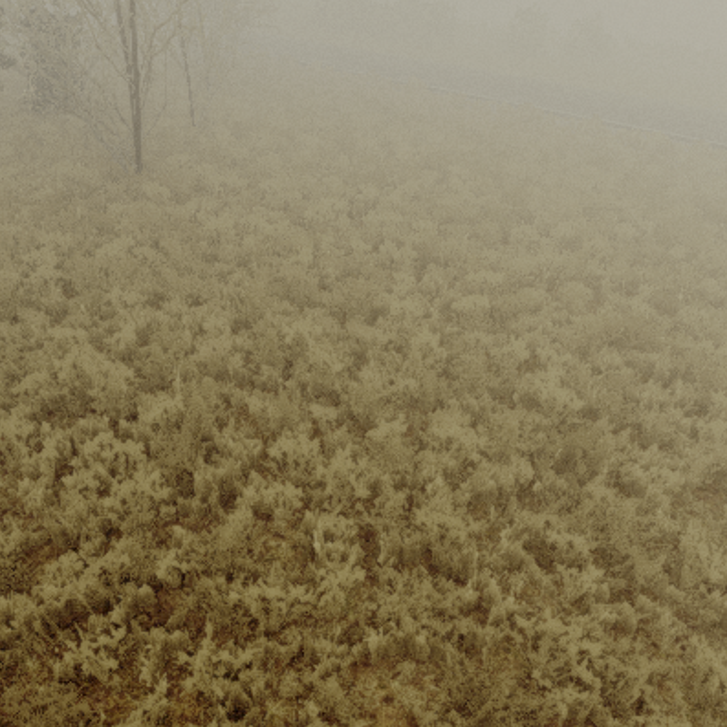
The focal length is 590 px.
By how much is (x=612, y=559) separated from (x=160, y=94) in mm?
22329

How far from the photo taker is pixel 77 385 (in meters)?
7.13

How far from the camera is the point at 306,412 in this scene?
7.11 metres

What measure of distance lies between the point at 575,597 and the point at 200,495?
379 cm

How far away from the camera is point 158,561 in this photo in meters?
5.03

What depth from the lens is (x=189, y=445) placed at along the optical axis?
647 centimetres

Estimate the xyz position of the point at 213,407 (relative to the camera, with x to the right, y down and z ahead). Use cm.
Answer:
(-179, 55, 690)

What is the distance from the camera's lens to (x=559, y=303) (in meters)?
10.2

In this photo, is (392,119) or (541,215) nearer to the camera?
(541,215)

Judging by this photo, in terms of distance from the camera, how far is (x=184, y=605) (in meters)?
5.04

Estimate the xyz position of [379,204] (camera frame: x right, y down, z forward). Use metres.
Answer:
(0.34, -3.38, 13.15)

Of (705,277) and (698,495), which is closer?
(698,495)

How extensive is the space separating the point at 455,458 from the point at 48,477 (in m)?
4.37

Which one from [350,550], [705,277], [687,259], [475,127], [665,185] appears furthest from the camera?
[475,127]

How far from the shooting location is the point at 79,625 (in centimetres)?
479

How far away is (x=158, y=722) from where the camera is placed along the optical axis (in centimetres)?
417

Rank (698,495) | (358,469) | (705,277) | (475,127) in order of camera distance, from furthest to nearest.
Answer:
(475,127) > (705,277) > (698,495) > (358,469)

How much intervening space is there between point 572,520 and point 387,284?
19.0 feet

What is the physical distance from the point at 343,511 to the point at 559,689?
2.62m

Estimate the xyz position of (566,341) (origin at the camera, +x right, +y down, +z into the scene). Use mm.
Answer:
(3070, -282, 9025)

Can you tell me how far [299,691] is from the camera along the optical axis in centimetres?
415

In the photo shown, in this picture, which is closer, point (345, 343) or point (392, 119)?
point (345, 343)
